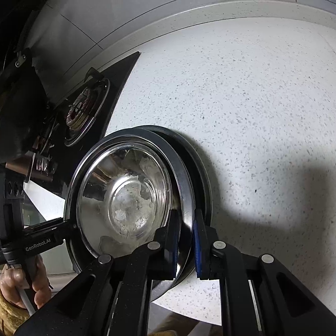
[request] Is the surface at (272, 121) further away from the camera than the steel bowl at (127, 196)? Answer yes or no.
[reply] no
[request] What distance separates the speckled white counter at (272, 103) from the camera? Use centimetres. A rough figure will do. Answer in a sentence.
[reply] The speckled white counter at (272, 103) has a depth from the camera of 13 cm.
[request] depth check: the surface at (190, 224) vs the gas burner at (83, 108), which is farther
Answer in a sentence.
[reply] Of the two, the surface at (190, 224) and the gas burner at (83, 108), the farther is the gas burner at (83, 108).
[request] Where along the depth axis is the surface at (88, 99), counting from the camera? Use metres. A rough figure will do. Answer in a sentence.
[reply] The camera is separated from the surface at (88, 99) by 0.31 m.
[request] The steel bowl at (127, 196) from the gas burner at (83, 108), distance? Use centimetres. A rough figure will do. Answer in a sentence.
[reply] The distance from the steel bowl at (127, 196) to the gas burner at (83, 108) is 24 cm.
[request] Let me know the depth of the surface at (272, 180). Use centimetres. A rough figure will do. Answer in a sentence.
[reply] Looking through the camera, the surface at (272, 180) is about 11 cm away.
